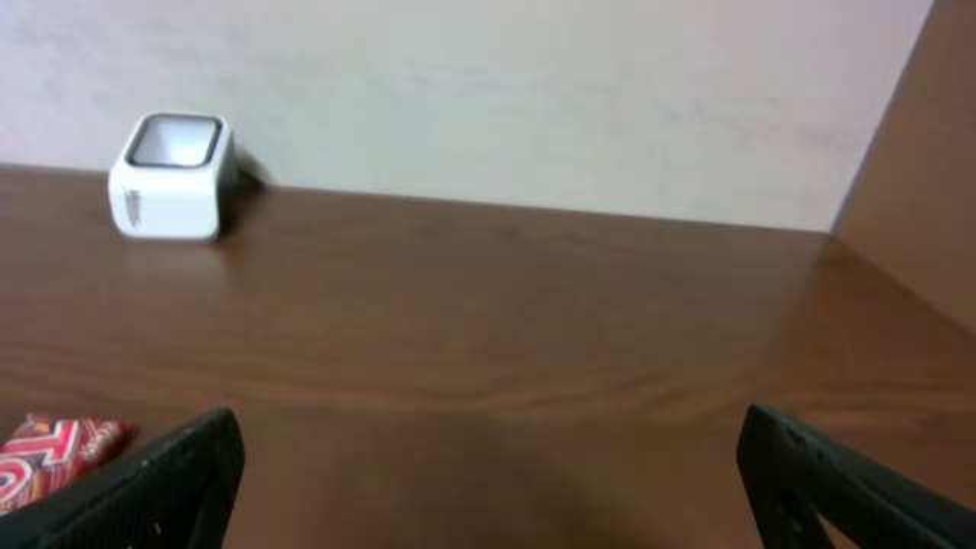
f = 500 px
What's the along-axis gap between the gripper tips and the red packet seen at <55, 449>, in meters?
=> Around 0.117 m forward.
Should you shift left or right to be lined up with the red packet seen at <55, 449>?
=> It's left for the red packet seen at <55, 449>.
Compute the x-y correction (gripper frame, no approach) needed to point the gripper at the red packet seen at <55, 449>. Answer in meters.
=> Move 0.219 m left and 0.115 m down.
